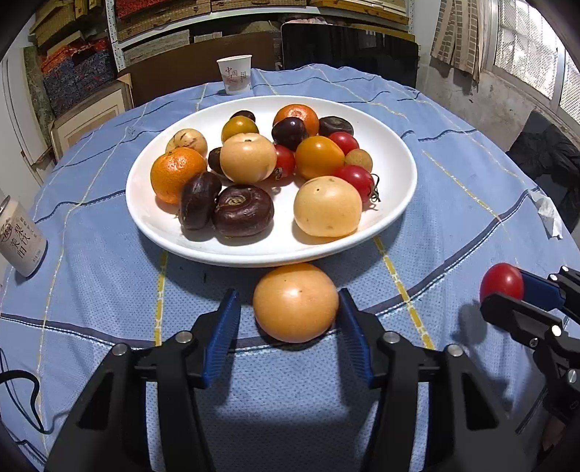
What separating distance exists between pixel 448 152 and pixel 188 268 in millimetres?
338

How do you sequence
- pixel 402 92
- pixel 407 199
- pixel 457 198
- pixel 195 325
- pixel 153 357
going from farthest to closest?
pixel 402 92 > pixel 457 198 > pixel 407 199 > pixel 195 325 > pixel 153 357

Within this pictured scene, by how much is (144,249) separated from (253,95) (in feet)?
1.232

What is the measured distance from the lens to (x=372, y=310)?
0.124 m

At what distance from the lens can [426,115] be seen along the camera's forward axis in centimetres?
31.5

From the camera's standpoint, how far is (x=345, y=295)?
0.361 ft

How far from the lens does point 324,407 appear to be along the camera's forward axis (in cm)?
9.0

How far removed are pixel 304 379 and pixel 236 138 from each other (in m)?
0.154

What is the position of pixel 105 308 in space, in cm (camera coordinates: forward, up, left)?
(11.6, -5.2, 13.3)

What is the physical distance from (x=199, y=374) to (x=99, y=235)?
0.188m

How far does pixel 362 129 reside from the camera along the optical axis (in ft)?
0.740

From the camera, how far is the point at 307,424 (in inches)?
3.30

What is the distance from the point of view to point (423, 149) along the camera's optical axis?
0.248 m

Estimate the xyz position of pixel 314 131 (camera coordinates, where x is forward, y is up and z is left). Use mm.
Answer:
(201, 100, -24)

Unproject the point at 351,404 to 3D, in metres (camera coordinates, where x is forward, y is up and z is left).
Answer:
(0.089, -0.086, -0.032)

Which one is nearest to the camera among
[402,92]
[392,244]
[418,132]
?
[392,244]

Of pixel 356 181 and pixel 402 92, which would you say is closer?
pixel 356 181

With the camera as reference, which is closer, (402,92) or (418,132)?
(418,132)

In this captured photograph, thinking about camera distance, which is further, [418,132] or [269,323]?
[418,132]

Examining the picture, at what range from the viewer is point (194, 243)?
0.136 metres

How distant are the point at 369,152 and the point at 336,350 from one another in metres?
0.187

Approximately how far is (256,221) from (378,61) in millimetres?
1553

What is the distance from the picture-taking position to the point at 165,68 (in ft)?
2.702
